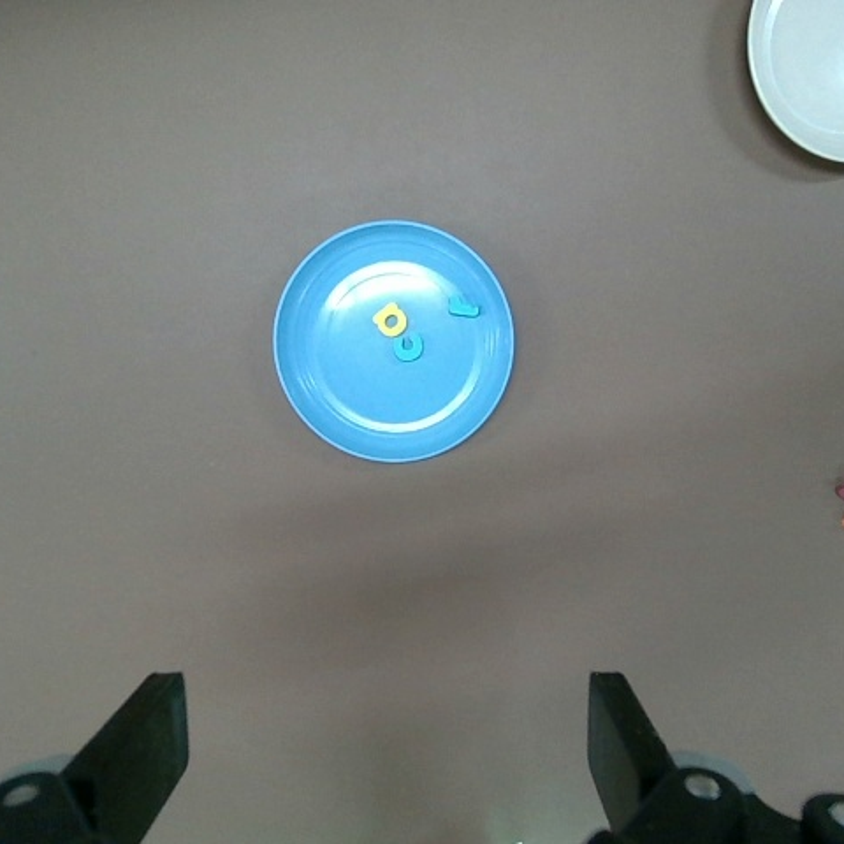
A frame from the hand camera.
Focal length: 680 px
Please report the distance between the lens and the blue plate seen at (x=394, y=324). It's about 57.0 cm away.
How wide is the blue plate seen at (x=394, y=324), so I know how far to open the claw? Something like 19.5 cm.
